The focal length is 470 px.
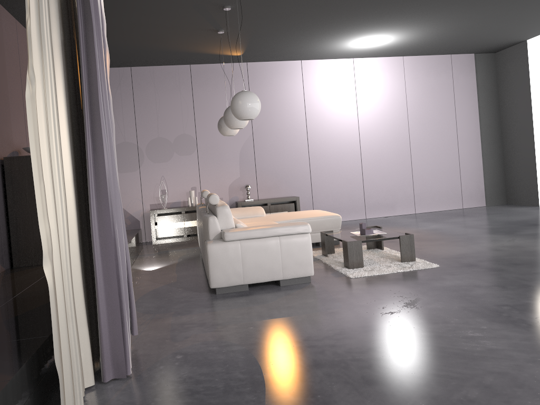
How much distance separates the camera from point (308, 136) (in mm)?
8521

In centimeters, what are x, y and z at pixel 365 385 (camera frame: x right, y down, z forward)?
(44, 95, 215)

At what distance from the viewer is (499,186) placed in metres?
9.25

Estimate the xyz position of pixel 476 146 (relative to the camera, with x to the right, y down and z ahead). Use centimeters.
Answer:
(404, -64, 914)

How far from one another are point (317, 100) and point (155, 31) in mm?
3389

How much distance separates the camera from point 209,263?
157 inches

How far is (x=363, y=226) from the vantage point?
16.2ft

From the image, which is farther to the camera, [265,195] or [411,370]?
[265,195]

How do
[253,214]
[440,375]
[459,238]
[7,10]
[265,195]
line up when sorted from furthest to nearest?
1. [265,195]
2. [253,214]
3. [459,238]
4. [7,10]
5. [440,375]

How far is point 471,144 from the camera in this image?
9.12 meters

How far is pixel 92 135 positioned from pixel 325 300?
7.01 ft

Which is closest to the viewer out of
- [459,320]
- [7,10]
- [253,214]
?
[459,320]

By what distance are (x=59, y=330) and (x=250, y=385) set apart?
915mm

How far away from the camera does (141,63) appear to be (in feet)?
25.4

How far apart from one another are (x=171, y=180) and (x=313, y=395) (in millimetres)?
6339

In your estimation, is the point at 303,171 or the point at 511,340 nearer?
the point at 511,340

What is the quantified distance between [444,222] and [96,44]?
20.7 ft

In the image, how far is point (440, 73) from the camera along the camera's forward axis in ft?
29.5

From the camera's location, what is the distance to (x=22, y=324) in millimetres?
2553

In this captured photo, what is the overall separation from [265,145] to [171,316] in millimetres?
5177

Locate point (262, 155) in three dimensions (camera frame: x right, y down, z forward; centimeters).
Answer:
(-13, -43, 837)

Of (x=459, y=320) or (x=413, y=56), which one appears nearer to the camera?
(x=459, y=320)

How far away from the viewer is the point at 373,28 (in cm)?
688
